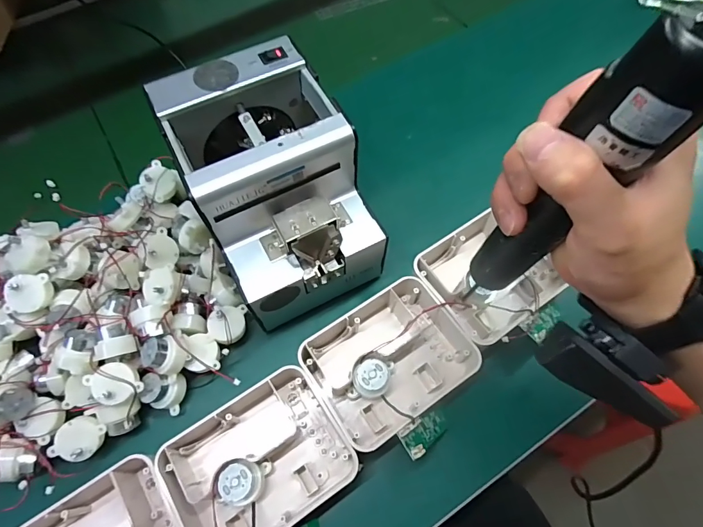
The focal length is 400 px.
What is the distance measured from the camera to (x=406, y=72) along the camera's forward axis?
0.628 m

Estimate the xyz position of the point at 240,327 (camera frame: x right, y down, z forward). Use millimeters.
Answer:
(-100, 57, 357)

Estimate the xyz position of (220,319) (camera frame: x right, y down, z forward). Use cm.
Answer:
(-11.4, 4.9, 34.9)

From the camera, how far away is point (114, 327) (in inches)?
12.61

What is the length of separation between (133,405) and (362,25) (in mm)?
584

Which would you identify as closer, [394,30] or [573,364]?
[573,364]

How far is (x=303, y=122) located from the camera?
14.57 inches

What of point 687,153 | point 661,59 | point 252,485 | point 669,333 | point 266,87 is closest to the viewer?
point 661,59

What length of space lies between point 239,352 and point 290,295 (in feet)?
0.278

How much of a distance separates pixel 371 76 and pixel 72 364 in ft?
1.812

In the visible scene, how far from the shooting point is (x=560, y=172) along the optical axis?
0.559 ft

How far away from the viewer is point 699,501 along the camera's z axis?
601mm

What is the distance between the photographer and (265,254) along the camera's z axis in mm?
322

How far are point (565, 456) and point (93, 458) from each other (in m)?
0.972

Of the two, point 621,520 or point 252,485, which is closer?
point 252,485

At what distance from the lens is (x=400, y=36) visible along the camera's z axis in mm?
607

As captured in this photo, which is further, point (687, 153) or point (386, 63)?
point (386, 63)

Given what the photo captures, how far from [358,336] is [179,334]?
15.7cm

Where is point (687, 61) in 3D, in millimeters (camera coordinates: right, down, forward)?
(111, -66, 136)

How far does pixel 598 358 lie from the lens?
0.725 feet

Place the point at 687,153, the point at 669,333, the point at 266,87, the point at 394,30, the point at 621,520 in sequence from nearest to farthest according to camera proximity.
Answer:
1. the point at 687,153
2. the point at 669,333
3. the point at 266,87
4. the point at 394,30
5. the point at 621,520

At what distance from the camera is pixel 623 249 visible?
18.0 centimetres
